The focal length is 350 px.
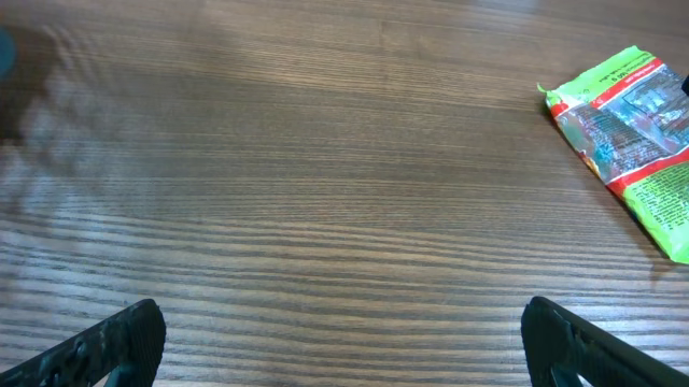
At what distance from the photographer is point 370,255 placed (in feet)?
0.706

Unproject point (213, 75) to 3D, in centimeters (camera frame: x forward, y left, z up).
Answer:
(26.8, 10.2, 9.1)

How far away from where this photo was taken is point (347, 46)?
31.0 cm

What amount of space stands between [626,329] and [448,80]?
0.225 meters

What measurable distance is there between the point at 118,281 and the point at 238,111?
134 millimetres

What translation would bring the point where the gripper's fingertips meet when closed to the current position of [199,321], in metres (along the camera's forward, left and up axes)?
(0.087, 0.076, -0.033)

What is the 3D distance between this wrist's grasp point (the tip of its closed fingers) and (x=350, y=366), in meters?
0.104

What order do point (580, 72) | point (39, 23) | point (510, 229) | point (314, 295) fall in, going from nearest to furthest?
point (314, 295) < point (510, 229) < point (39, 23) < point (580, 72)

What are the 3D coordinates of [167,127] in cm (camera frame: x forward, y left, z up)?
(23.8, 12.2, 4.6)

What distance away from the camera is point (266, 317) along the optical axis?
0.188 m

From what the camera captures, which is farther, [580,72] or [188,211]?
[580,72]

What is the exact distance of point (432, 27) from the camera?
0.346 meters

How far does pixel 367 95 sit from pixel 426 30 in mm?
118

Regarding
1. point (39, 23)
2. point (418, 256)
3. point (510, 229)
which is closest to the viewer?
point (418, 256)

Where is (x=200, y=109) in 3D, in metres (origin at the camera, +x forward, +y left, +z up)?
(0.250, 0.104, 0.061)

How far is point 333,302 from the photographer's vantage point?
0.648 feet

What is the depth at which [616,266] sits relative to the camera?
9.43 inches

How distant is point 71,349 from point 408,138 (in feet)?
0.776

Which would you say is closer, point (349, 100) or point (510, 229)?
point (510, 229)

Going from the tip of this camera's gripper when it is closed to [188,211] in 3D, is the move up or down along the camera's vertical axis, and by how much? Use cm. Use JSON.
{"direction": "up", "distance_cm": 2.4}

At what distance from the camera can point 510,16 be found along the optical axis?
14.98 inches

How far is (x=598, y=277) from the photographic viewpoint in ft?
0.764

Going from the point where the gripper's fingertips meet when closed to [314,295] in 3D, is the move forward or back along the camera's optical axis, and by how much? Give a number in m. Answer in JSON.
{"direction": "forward", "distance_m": 0.103}

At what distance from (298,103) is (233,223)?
10.8cm

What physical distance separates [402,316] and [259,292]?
3.21 inches

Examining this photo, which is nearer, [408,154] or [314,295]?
[314,295]

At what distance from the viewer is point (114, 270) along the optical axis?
7.37 inches
